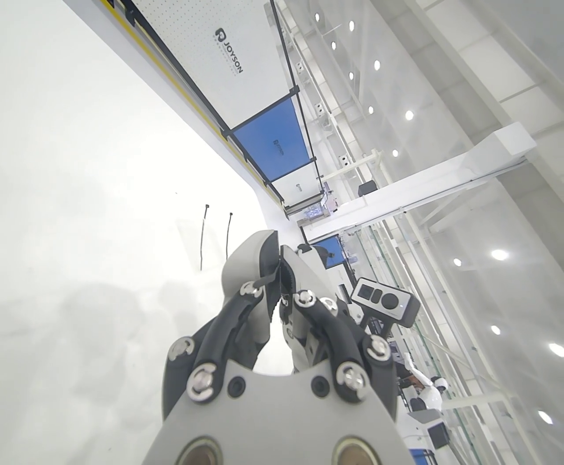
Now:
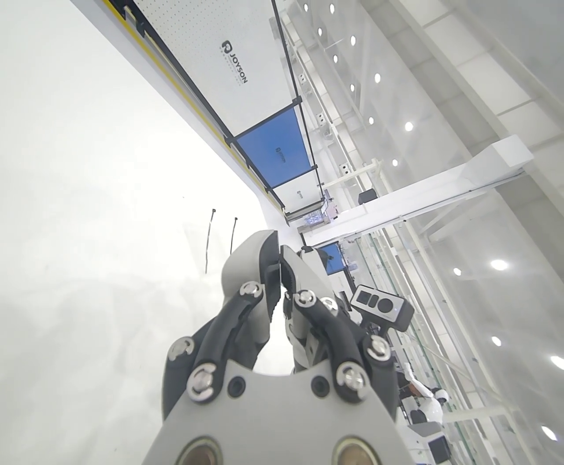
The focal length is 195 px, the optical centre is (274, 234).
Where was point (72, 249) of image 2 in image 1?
[58, 249]
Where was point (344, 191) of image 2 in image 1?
[344, 183]
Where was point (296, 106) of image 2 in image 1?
[293, 96]
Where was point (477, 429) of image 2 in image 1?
[476, 415]
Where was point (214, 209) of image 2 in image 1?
[207, 205]
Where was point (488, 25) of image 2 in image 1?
[492, 6]
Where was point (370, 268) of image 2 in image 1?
[370, 260]
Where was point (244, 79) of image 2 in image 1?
[239, 69]
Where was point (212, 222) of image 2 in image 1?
[205, 218]
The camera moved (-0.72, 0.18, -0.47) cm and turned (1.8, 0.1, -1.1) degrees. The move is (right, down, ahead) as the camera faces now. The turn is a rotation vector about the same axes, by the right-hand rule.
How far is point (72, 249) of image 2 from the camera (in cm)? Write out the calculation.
In image 1: (58, 249)
Lens distortion: small
Without the rotation = (58, 249) rotated by (-1.8, -0.1, 1.1) degrees = (56, 251)
Disparity in x = 56 − 72 = -16 px
Pixels from centre = 56 − 274 = -218 px
Depth = (focal length × move right − pixels from centre × move ahead) / disparity = (195 × (-0.72) − (-218) × (-0.47)) / (-16) = (-140.4 − 102.46) / (-16) = -242.86 / (-16) = 15.2 cm
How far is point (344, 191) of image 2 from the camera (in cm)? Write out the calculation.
In image 1: (344, 183)
Lens distortion: small
Without the rotation = (344, 183) rotated by (-1.8, -0.1, 1.1) degrees = (344, 191)
Disparity in x = 344 − 344 = 0 px, too small to triangulate
Estimated depth ≈ 443.7 cm
